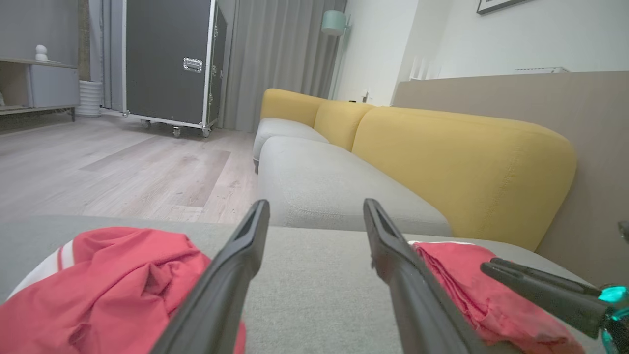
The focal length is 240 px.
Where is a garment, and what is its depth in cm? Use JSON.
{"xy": [99, 309], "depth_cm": 16.3}
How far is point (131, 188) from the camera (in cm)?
120.4
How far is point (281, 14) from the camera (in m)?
3.078
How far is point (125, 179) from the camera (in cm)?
127.9
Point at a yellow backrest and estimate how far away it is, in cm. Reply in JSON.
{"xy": [488, 166], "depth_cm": 71.8}
